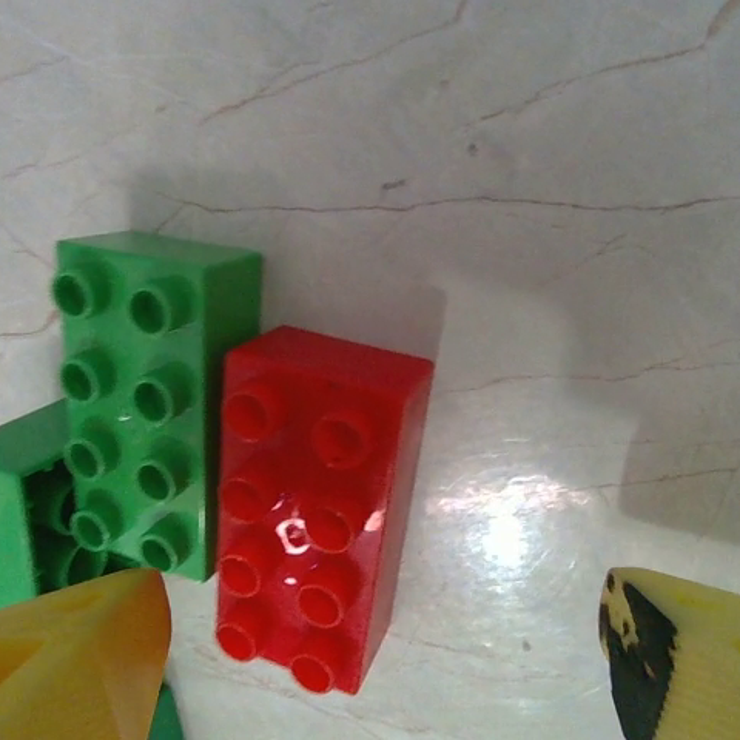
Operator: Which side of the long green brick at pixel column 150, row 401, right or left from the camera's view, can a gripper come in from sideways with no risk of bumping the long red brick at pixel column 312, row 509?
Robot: Left
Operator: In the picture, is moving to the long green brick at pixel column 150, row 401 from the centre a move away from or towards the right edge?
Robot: Away from
